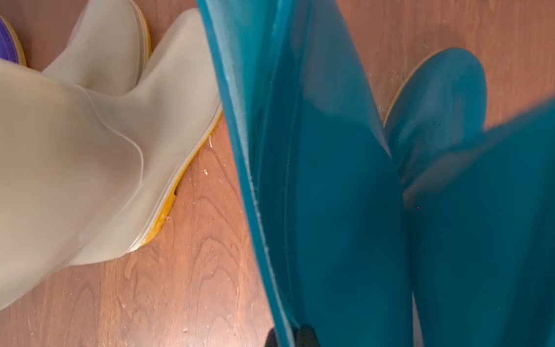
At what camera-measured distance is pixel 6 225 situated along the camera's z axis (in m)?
0.165

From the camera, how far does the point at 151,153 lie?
288 mm

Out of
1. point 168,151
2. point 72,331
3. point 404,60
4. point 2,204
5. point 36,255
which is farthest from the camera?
point 72,331

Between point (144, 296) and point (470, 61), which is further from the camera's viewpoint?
point (144, 296)

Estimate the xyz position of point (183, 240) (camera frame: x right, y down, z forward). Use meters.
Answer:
(-0.098, 0.065, 0.356)

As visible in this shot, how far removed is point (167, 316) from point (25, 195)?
9.02 inches

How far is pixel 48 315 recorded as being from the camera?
0.370 metres

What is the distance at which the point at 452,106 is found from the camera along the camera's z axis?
299 millimetres

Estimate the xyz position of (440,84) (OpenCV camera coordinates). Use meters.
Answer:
(0.154, -0.078, 0.301)

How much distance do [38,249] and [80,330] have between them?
22.0 cm

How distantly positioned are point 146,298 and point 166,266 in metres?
0.037

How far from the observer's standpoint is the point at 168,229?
14.08 inches

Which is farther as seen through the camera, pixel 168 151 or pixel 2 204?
pixel 168 151

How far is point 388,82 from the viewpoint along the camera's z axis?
337mm

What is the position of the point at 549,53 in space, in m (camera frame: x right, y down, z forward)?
(0.281, -0.115, 0.322)

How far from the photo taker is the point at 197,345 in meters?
0.352

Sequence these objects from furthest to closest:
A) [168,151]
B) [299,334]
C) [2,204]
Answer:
[168,151] → [2,204] → [299,334]

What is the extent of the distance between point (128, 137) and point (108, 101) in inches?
1.09

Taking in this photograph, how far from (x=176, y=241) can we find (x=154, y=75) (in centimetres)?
15.8

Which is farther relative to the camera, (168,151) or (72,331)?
(72,331)

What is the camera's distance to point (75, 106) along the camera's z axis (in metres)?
0.194

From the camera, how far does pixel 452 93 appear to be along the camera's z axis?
0.300 metres

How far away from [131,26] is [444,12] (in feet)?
1.068
